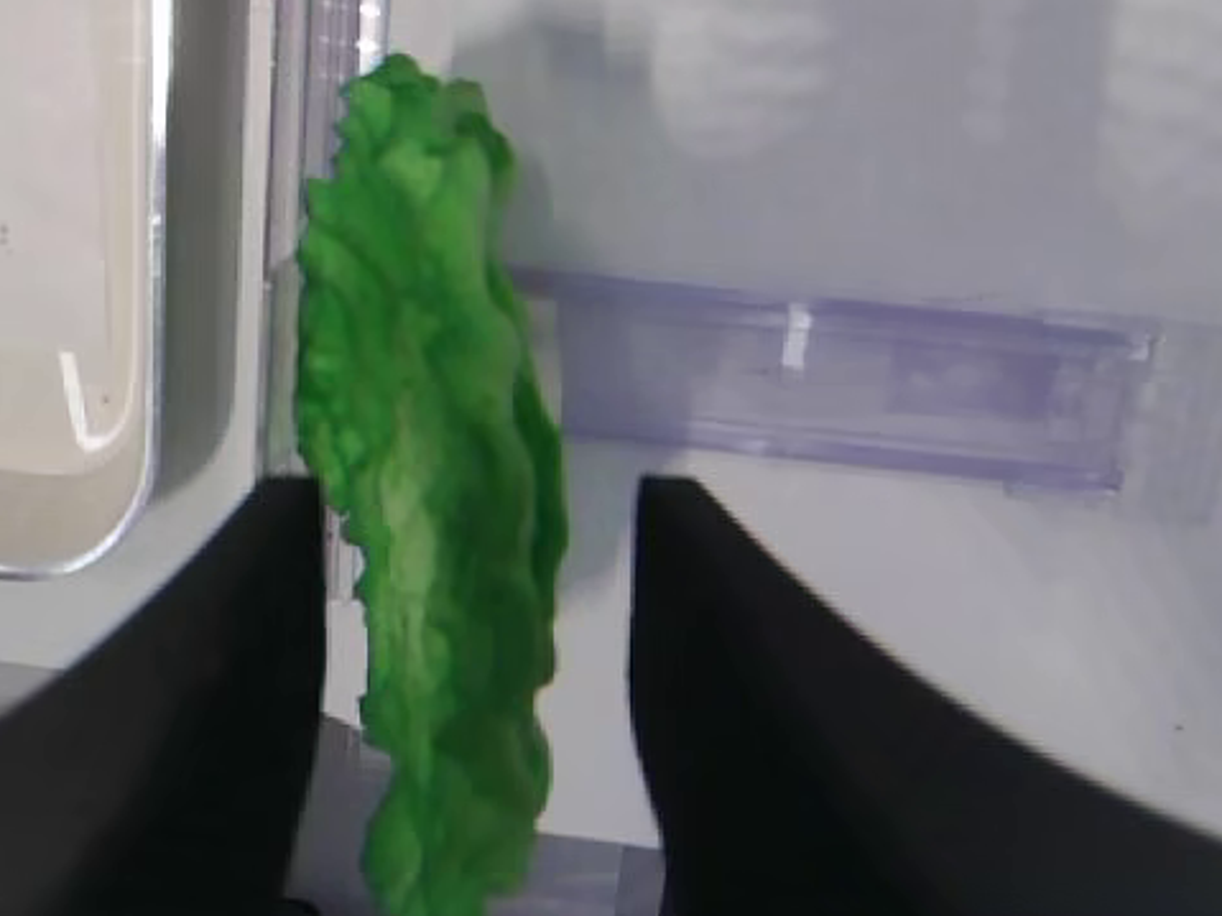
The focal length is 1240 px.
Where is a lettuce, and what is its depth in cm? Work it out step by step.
Position in the image: (434, 575)
Edge pixels: (374, 71), (498, 893)
Size in pixels = √((498 − 374)² + (893 − 71)²) = 831 px
Physical size ≈ 11.5 cm
Distance = focal length × physical size / size in pixels = 1240 × 11.5 / 831 = 17.2 cm
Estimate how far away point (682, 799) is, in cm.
10.1
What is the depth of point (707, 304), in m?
0.24
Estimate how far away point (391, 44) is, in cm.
23.6
